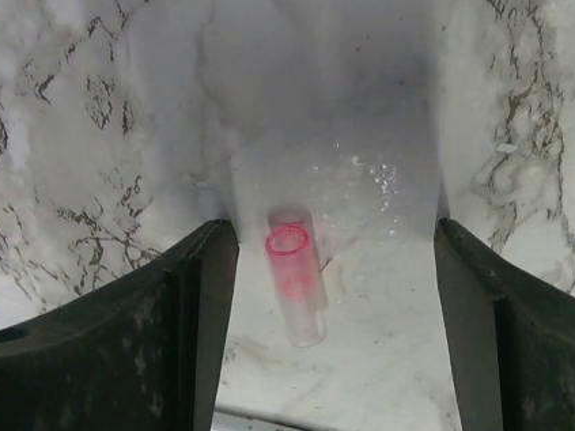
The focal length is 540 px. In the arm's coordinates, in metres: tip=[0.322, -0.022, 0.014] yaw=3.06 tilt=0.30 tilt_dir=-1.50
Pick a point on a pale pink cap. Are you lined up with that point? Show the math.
Pale pink cap: pixel (297, 278)
Where the gripper would land: (334, 229)
Offset right in the image: about -0.012 m
Offset up in the image: about -0.019 m
Image right, in the arm's axes = (cos(yaw), sin(yaw)) = (cos(3.06), sin(3.06)) = (-0.997, 0.082)
Image up, in the arm's axes = (-sin(yaw), cos(yaw)) = (-0.082, -0.997)
Move = offset right * image right + offset up * image up = -0.012 * (-0.997, 0.082) + (-0.019) * (-0.082, -0.997) = (0.014, 0.018) m
New position = tip + move = (0.322, -0.022) + (0.014, 0.018) = (0.336, -0.004) m
Length of the move = sqrt(0.014^2 + 0.018^2) = 0.023 m
Lined up (within 0.02 m)? 0.023 >= 0.02, so no
